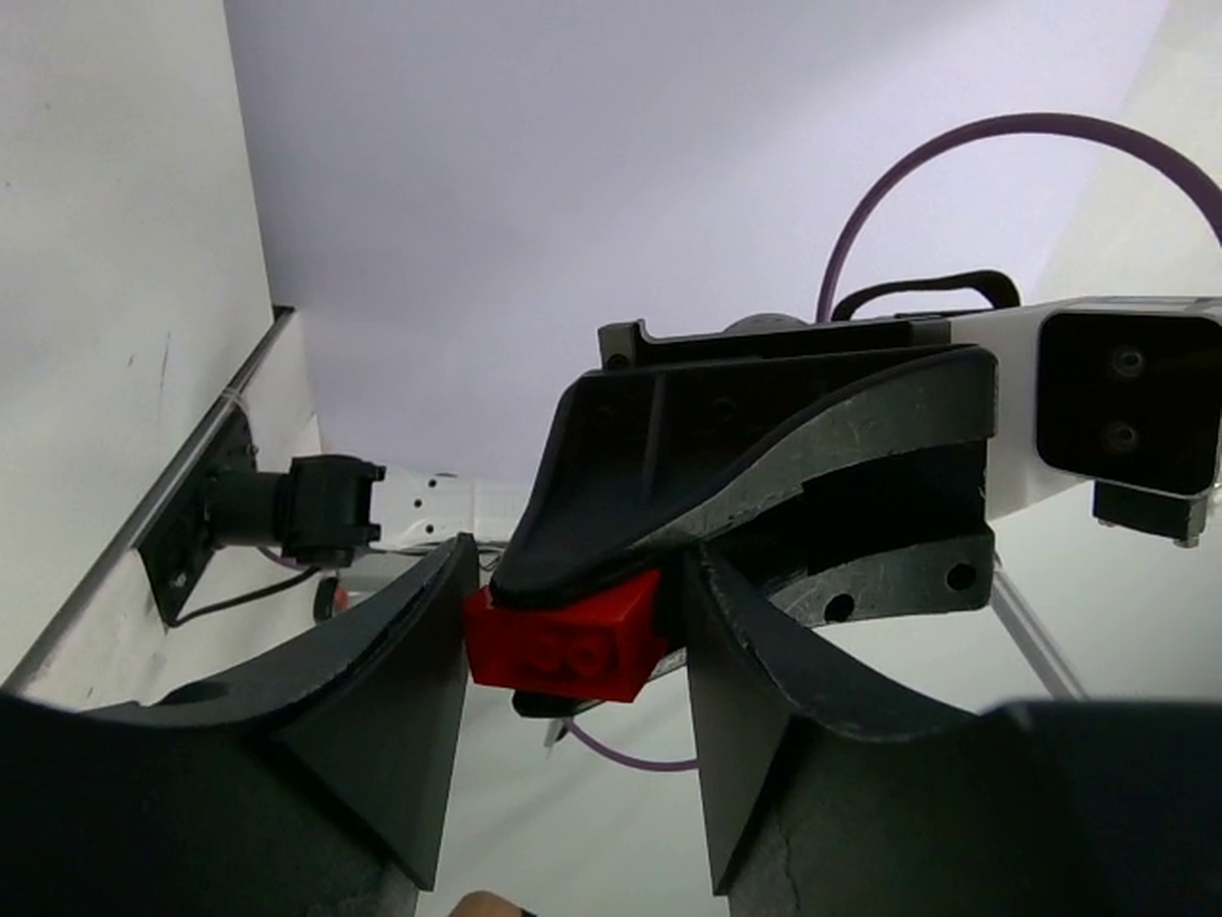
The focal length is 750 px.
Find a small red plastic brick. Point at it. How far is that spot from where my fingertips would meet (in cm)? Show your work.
Where the fingertips would meet: at (578, 552), depth ≈ 14.9 cm
Small red plastic brick: at (596, 648), depth ≈ 12.4 cm
Forward = object depth - fingertip depth = 12.4 - 14.9 = -2.5 cm
Right of the fingertips ≈ 0.4 cm
Down from the fingertips ≈ 1.3 cm
Total distance = √(forward² + right² + down²) = √((-2.5)² + 0.4² + 1.3²) = 2.8 cm
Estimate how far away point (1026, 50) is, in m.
0.681
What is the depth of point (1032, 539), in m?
1.108
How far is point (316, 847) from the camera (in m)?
0.070
